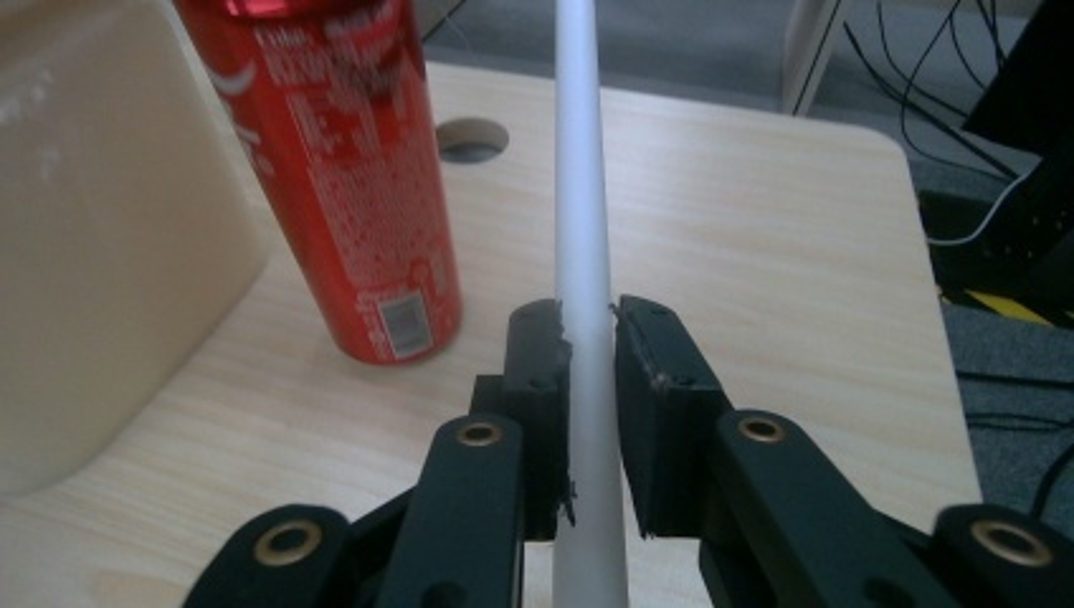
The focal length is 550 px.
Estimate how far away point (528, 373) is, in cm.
7.9
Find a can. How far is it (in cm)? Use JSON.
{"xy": [315, 62], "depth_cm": 12.7}
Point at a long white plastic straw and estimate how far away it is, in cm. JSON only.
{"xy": [591, 548], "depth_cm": 8.0}
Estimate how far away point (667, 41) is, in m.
1.808
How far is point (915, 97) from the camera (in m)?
1.573
